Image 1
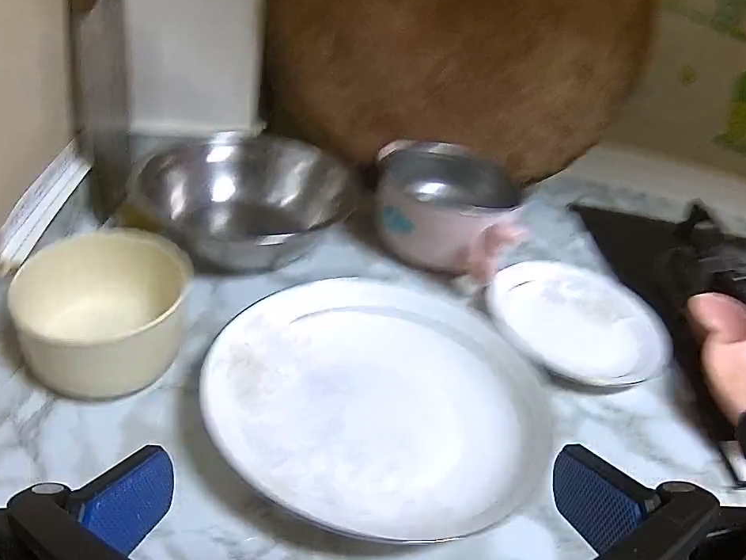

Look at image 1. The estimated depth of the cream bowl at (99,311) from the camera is 0.396 meters.
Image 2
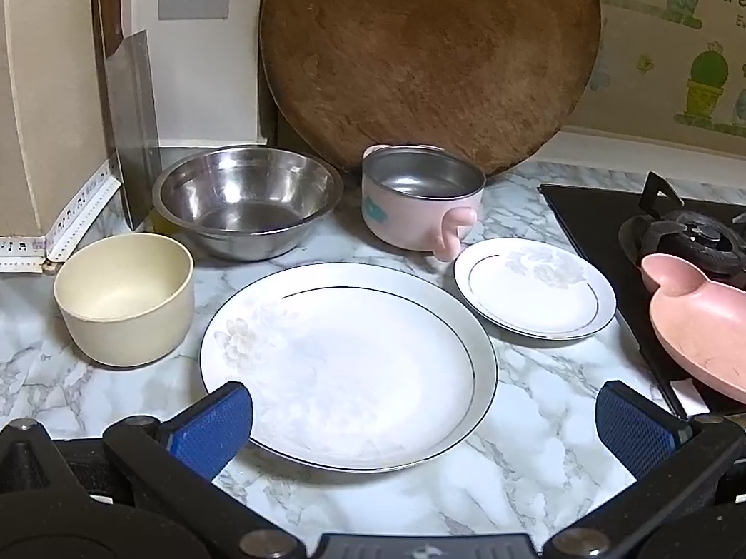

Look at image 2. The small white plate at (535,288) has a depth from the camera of 0.517 meters.
